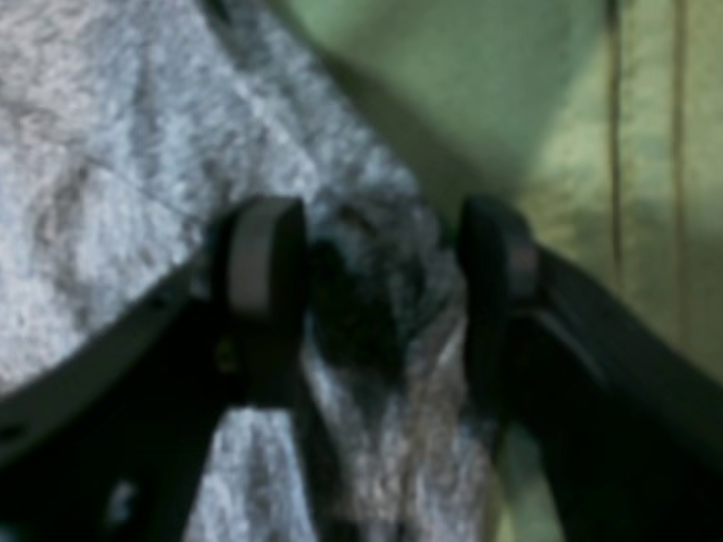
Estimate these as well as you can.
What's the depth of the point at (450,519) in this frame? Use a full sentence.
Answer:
The depth of the point at (450,519) is 10.3 centimeters.
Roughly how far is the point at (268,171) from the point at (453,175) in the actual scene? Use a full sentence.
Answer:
Measured in 3D, the distance from the point at (268,171) to the point at (453,175) is 4.3 centimeters.
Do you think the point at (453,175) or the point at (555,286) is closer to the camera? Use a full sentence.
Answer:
Between the point at (453,175) and the point at (555,286), the lens is nearest to the point at (555,286).
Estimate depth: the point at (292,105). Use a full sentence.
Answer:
The point at (292,105) appears at a camera distance of 11.7 centimeters.
